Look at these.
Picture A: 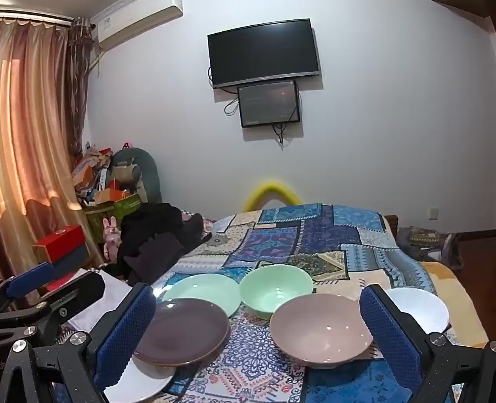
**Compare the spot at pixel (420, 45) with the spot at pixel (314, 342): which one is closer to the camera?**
The spot at pixel (314, 342) is nearer the lens.

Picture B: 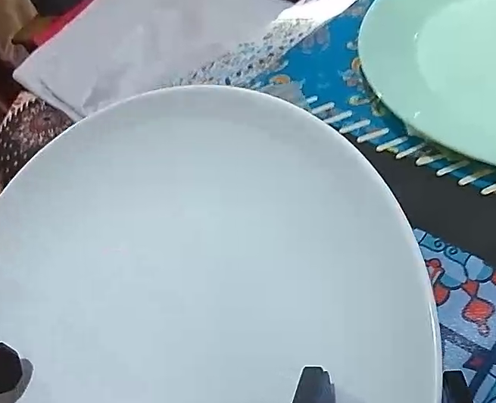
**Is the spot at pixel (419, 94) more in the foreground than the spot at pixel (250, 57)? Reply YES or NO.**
YES

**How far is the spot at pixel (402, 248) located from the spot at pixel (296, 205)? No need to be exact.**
36 millimeters

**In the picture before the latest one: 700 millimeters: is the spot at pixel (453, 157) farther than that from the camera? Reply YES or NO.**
YES

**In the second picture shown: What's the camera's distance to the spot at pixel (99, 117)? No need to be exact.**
It's about 180 millimeters away.

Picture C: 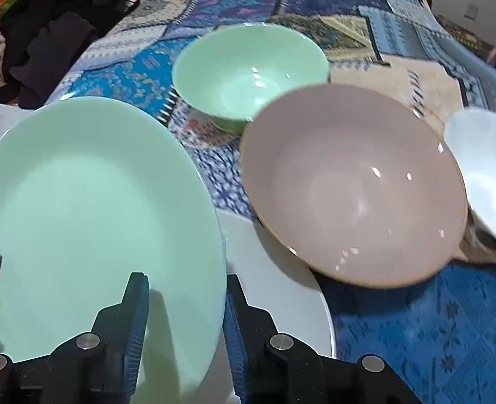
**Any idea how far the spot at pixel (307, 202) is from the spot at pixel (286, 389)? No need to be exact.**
Around 167 millimeters, point to point.

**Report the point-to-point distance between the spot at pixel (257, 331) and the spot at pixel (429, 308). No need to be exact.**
approx 153 millimeters

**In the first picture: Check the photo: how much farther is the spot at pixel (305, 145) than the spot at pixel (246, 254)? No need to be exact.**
The spot at pixel (305, 145) sits 817 millimeters further back.

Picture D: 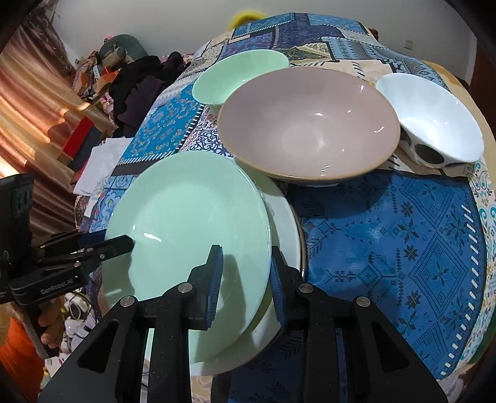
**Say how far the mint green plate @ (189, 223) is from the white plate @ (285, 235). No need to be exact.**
79 millimeters

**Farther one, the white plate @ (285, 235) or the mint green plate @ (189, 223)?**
The mint green plate is more distant.

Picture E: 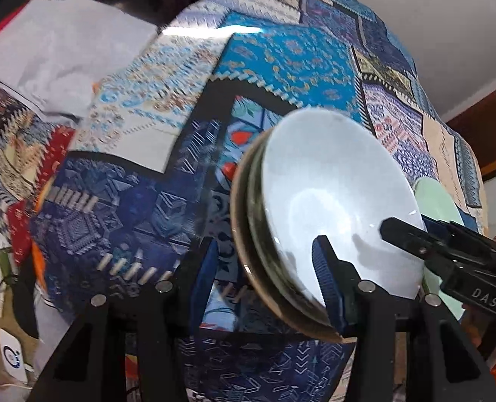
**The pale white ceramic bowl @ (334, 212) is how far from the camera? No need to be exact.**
160 millimeters or so.

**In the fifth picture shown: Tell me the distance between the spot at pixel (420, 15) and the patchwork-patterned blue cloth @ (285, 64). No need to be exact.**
Looks like 1629 millimeters.

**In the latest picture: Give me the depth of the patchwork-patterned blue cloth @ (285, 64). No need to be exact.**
About 249 millimeters from the camera.

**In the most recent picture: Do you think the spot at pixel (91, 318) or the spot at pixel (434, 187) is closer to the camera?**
The spot at pixel (91, 318) sits closer.

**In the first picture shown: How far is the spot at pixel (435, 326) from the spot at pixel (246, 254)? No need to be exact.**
Around 578 millimeters, point to point.

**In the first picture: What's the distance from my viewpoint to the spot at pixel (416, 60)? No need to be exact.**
Depth: 1195 millimeters.

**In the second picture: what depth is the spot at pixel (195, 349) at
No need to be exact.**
141 millimeters from the camera.

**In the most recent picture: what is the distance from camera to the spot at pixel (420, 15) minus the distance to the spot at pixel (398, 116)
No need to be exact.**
The spot at pixel (420, 15) is farther by 519 millimeters.

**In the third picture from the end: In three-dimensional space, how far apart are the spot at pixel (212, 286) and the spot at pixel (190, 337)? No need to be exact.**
Somewhere around 22 millimeters.

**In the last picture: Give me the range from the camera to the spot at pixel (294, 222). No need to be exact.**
It's about 141 millimeters away.

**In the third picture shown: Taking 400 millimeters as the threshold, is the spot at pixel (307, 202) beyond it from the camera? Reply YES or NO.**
NO

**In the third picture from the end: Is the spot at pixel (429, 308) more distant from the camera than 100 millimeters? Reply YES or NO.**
YES

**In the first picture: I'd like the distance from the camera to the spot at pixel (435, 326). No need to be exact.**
253 millimeters from the camera.

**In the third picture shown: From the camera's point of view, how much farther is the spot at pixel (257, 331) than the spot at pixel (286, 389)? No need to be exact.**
It's 22 millimeters deeper.

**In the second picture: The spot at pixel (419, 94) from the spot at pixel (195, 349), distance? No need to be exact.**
Somewhere around 141 millimeters.

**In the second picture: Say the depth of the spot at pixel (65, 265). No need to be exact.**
Looks like 174 millimeters.

